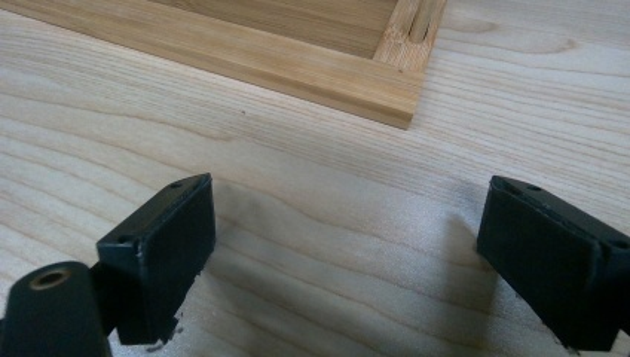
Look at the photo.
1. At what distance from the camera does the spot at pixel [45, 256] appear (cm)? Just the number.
9.9
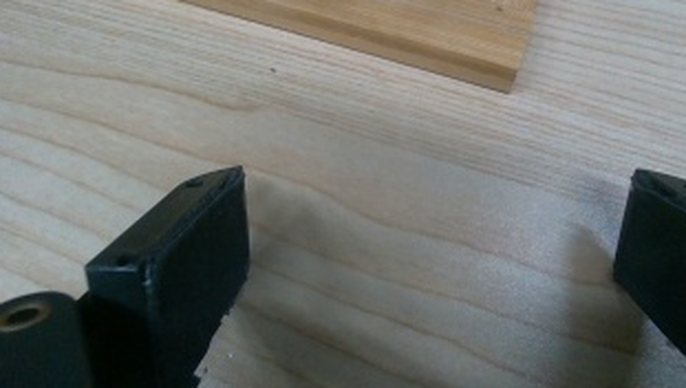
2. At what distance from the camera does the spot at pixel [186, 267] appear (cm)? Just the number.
6.7
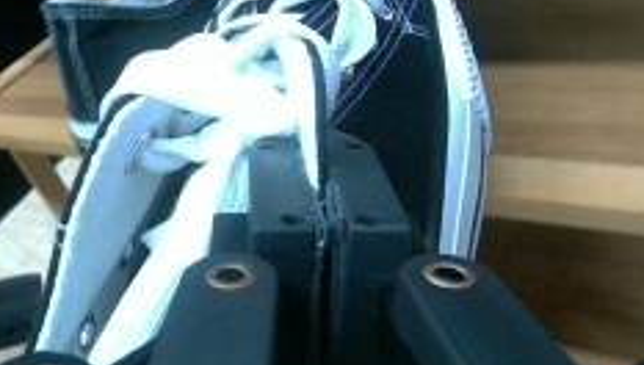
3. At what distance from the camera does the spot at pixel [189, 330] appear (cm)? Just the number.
6.2
